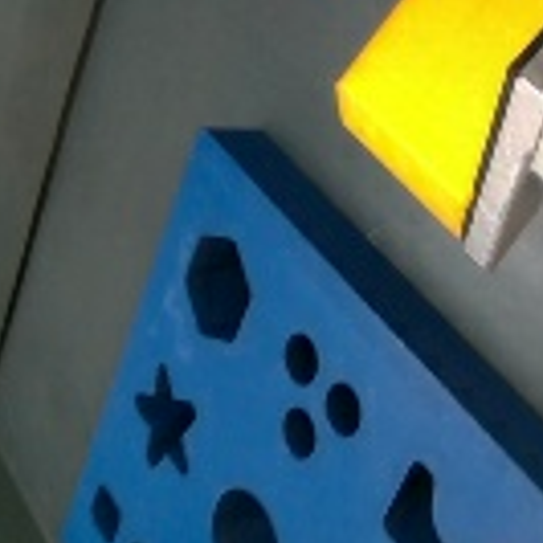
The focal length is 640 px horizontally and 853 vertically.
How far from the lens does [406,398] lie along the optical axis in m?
0.270

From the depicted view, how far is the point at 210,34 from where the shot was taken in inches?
14.86

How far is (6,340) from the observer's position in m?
0.526

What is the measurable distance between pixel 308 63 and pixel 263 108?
0.115 feet

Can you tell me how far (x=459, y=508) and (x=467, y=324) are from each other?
0.227ft

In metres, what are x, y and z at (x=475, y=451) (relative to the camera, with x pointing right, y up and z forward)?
(0.081, -0.053, 0.255)

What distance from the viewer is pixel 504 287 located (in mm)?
291

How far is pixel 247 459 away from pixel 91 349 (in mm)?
184

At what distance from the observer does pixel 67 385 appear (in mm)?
484

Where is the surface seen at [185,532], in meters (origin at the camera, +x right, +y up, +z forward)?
(-0.045, -0.104, 0.353)

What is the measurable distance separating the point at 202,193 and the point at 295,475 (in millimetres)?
113

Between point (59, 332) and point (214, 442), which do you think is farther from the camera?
point (59, 332)

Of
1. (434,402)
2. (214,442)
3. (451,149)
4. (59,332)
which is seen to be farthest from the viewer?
(59,332)

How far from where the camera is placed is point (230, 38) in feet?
1.212

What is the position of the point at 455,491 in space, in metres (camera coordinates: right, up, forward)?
(0.075, -0.066, 0.262)

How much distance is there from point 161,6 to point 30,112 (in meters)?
0.118

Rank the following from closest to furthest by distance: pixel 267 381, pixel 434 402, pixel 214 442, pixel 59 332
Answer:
pixel 434 402
pixel 267 381
pixel 214 442
pixel 59 332

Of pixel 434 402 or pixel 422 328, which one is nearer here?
pixel 434 402

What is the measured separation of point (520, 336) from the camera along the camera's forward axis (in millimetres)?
289

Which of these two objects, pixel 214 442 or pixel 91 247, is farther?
pixel 91 247

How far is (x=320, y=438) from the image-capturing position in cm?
29.7

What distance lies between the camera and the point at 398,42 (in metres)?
0.204
